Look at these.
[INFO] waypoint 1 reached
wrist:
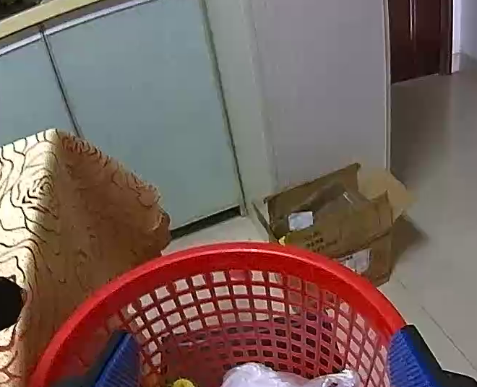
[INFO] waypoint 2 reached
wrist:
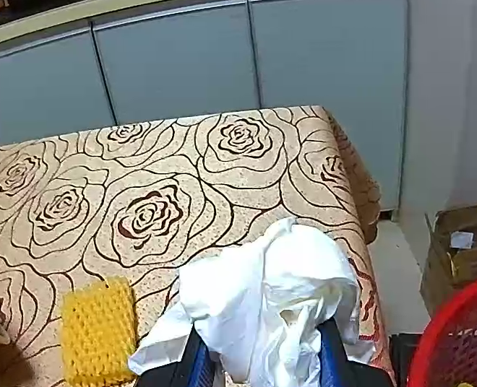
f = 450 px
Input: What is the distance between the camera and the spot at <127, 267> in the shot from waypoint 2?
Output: About 31.7 cm
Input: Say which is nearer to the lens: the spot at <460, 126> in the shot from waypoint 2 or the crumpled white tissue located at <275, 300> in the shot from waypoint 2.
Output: The crumpled white tissue located at <275, 300> in the shot from waypoint 2
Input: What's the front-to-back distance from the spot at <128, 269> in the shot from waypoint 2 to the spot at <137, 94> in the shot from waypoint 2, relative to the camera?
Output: About 73.7 cm
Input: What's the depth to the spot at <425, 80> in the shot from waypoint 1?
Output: About 204.0 cm
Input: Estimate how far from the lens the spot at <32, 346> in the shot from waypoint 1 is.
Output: About 24.7 cm
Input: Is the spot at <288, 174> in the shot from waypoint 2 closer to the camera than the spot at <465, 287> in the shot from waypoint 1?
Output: Yes
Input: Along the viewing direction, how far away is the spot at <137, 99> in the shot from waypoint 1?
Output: About 107.6 cm
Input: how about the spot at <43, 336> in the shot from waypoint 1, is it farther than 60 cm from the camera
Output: No
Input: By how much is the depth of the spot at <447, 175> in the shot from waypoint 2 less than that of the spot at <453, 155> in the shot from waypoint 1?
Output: 54.4 cm
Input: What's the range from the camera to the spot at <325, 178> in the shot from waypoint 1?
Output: About 104.4 cm
